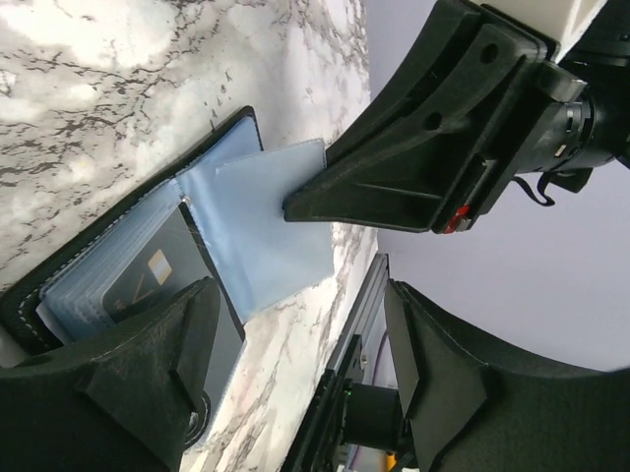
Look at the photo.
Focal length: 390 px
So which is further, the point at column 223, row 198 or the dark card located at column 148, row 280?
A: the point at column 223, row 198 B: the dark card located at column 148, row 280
A: the point at column 223, row 198
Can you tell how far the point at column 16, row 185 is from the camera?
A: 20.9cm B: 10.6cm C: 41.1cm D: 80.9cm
B: 10.6cm
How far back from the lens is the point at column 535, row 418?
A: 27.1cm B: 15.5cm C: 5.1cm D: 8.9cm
C: 5.1cm
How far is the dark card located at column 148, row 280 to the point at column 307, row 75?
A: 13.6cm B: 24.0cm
B: 24.0cm
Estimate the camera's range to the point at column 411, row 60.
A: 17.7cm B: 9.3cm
A: 17.7cm
